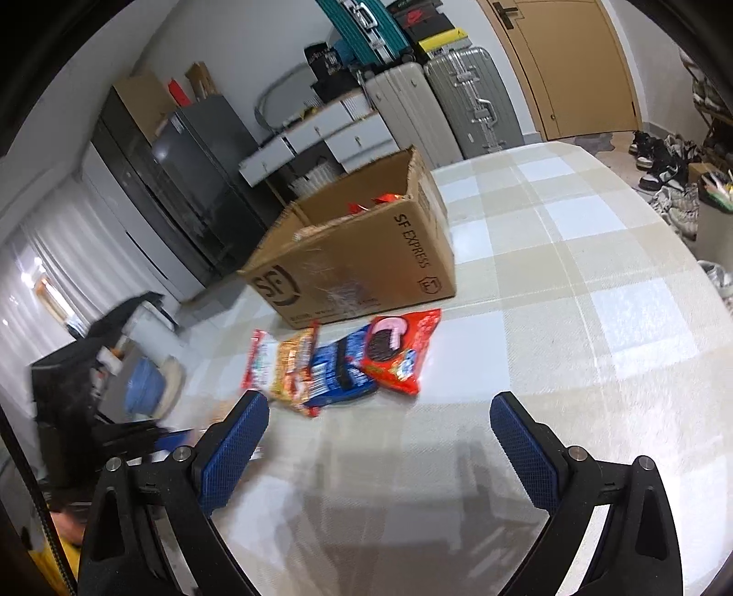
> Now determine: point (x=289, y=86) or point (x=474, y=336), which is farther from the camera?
point (x=289, y=86)
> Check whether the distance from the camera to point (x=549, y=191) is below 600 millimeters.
Yes.
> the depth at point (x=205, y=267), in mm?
2667
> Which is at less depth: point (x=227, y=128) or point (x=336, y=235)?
point (x=336, y=235)
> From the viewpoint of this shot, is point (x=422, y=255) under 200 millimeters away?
No.
